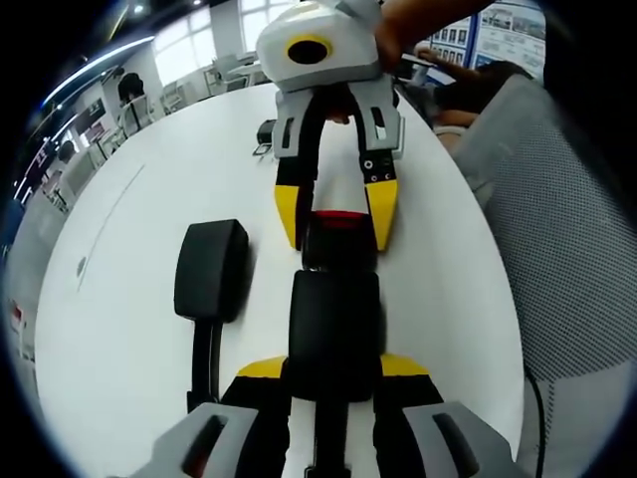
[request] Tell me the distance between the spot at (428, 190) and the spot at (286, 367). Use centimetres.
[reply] 20.6 cm
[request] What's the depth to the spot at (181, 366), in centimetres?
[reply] 11.6 cm
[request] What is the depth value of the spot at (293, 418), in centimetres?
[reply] 10.2 cm
